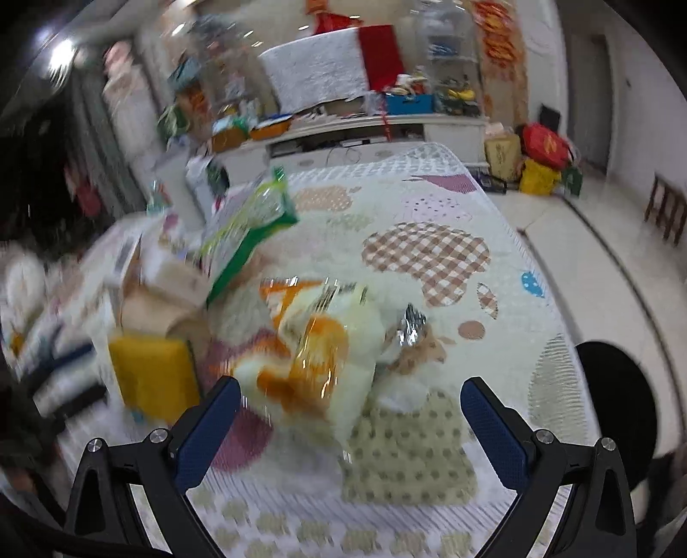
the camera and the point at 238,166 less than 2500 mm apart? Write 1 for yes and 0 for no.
1

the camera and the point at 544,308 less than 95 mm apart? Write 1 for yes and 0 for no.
0

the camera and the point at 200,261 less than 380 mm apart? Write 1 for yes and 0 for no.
1

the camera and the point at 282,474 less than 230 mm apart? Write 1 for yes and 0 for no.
1

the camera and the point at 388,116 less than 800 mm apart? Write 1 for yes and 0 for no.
0

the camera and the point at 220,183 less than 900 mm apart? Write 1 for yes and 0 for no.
1

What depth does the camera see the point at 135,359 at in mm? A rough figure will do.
144 mm

